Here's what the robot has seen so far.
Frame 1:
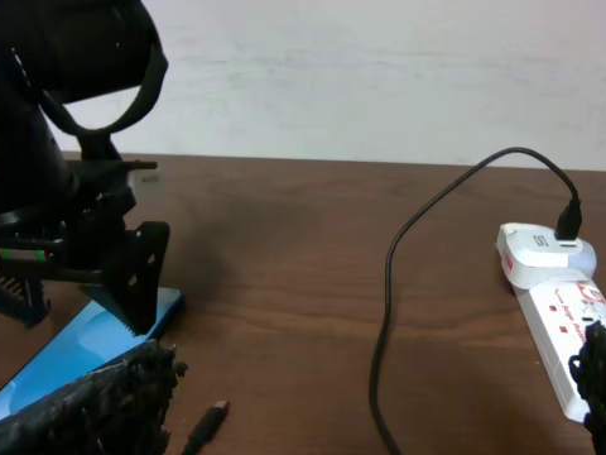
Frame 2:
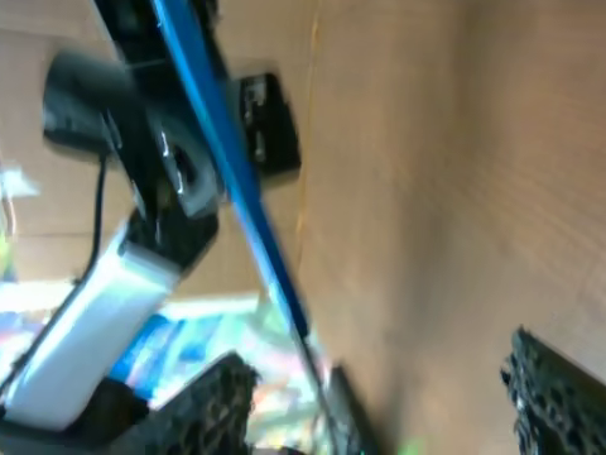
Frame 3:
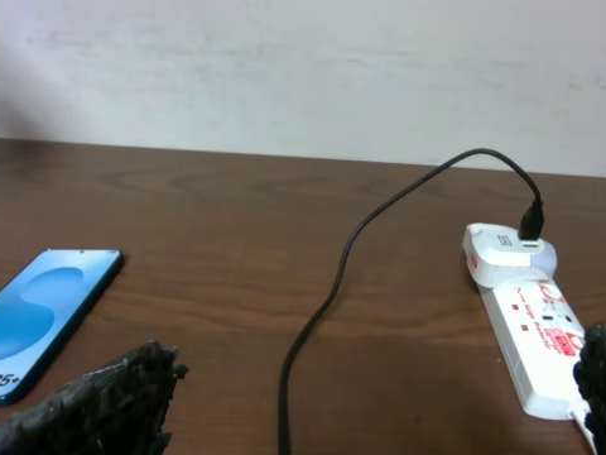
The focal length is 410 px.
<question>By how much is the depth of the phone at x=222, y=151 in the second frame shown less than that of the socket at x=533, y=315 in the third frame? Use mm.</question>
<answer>169 millimetres</answer>
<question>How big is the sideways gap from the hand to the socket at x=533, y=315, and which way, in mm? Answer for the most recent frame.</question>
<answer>right: 129 millimetres</answer>
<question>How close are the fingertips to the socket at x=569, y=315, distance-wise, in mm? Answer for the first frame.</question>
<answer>255 millimetres</answer>
